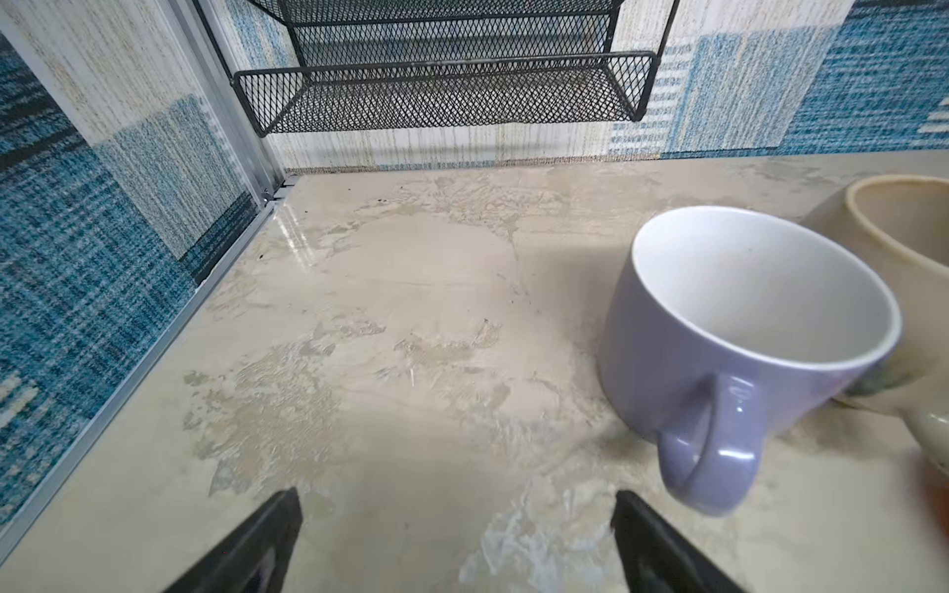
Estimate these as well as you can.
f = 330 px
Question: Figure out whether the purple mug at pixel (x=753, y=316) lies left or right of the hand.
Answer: right

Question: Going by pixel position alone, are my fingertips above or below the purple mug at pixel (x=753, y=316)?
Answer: below

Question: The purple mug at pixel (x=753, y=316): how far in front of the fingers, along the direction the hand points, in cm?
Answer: 8.5 cm

